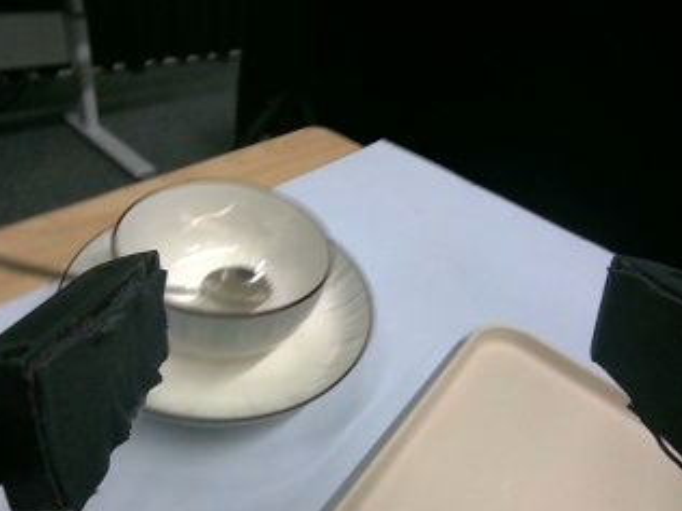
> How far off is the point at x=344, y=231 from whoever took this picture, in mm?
408 mm
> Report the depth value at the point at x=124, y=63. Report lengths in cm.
210 cm
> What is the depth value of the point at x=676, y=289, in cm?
8 cm
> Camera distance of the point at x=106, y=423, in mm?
72 mm
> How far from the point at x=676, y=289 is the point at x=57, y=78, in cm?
237 cm
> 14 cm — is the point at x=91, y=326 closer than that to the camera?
yes
